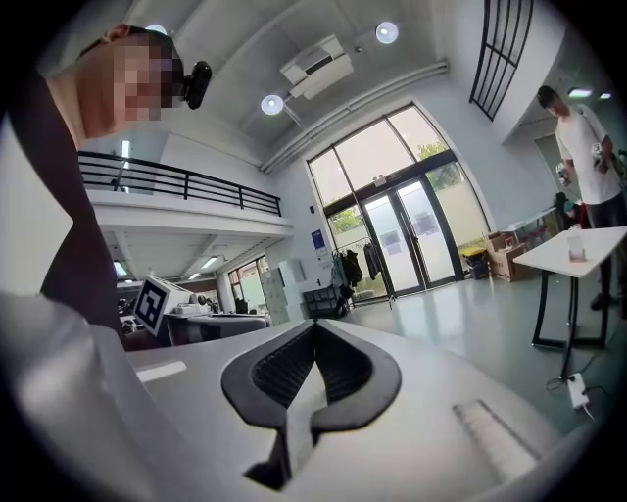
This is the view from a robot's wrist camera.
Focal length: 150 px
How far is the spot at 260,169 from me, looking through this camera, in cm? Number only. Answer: 414.7
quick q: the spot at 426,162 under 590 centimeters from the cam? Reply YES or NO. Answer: YES.
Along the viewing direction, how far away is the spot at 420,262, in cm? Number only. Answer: 274.7
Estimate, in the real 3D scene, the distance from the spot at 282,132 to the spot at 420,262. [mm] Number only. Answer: 5320
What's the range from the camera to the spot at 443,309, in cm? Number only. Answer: 172.0
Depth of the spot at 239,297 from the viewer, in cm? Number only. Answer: 596.3
